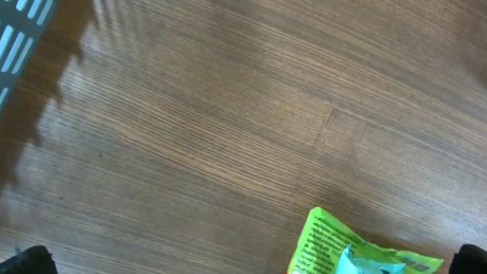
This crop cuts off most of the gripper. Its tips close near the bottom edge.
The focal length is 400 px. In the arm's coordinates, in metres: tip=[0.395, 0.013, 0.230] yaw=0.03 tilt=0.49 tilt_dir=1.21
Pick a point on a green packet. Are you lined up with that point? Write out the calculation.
Green packet: at (329, 236)
Where the gripper would land: (197, 165)
Offset right in the image ~ 0.110 m
Offset up in the image ~ -0.060 m
Image right, in the arm's axes = (cos(yaw), sin(yaw)) = (cos(0.03), sin(0.03)) = (1.000, 0.030)
Image up, in the arm's axes = (-sin(yaw), cos(yaw)) = (-0.030, 1.000)
Move = offset right * image right + offset up * image up = 0.110 * (1.000, 0.030) + (-0.060) * (-0.030, 1.000) = (0.112, -0.057) m
New position = tip + move = (0.395, 0.013) + (0.112, -0.057) = (0.507, -0.044) m
Distance to move = sqrt(0.112**2 + (-0.057)**2) = 0.126 m
Lined up (within 0.02 m)? 0.126 >= 0.02, so no
